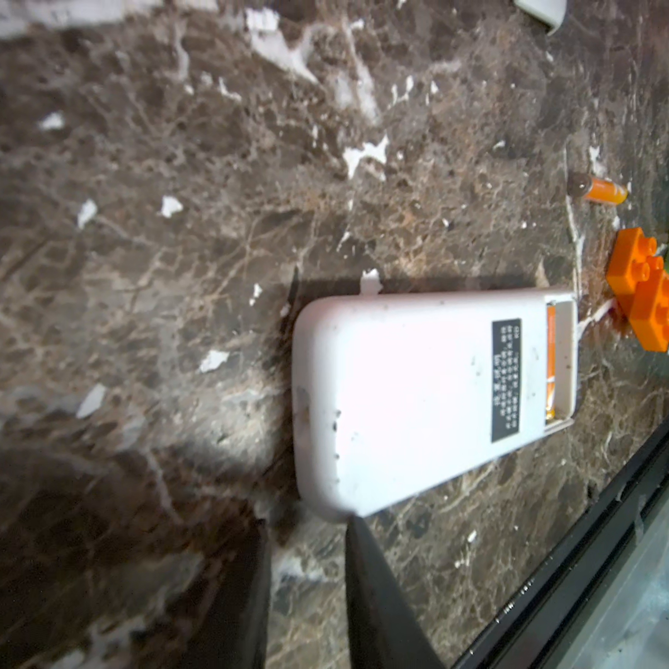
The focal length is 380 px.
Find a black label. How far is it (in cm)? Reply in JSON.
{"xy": [506, 328], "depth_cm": 12.3}
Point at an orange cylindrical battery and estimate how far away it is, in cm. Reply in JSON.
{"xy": [588, 187], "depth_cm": 18.7}
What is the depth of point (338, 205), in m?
0.11
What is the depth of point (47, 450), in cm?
7.2
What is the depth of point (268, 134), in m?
0.09
